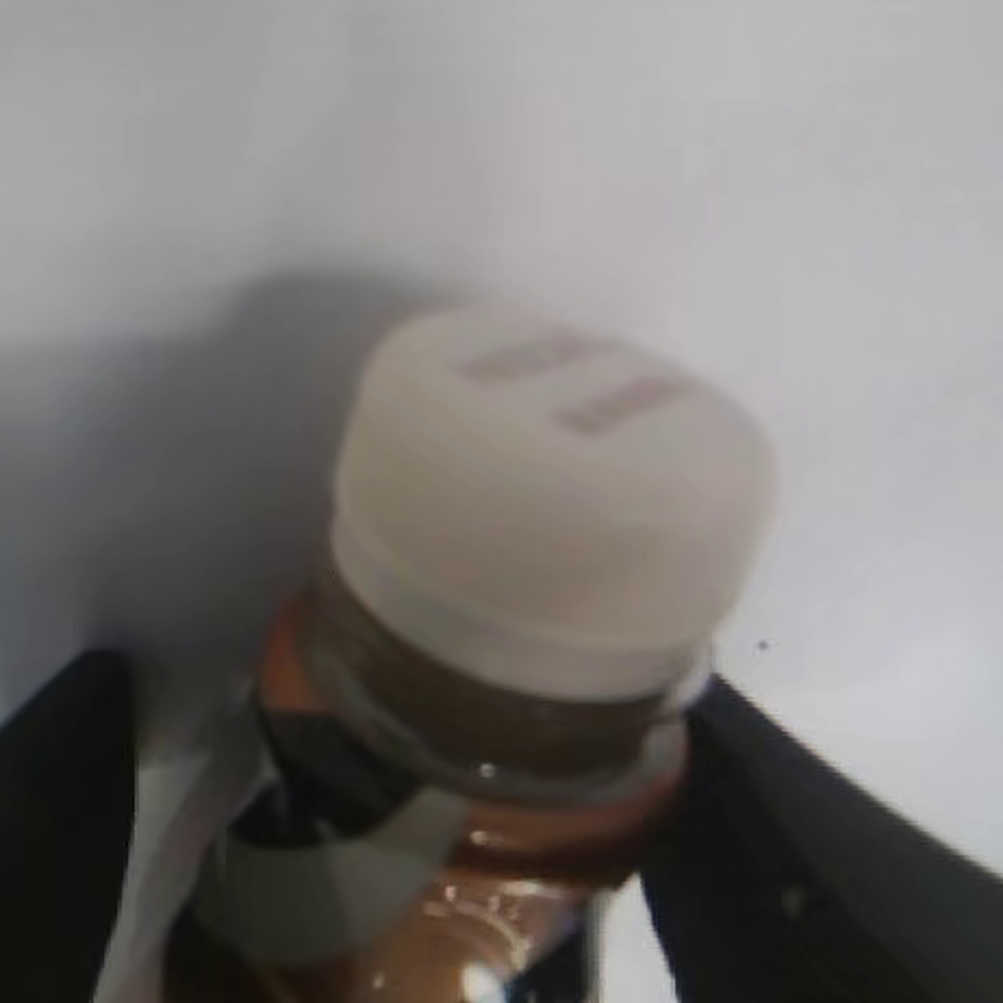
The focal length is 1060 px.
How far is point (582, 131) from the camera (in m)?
0.093
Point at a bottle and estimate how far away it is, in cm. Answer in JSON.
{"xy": [478, 682], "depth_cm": 7.6}
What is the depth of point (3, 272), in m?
0.094
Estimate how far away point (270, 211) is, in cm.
9.4
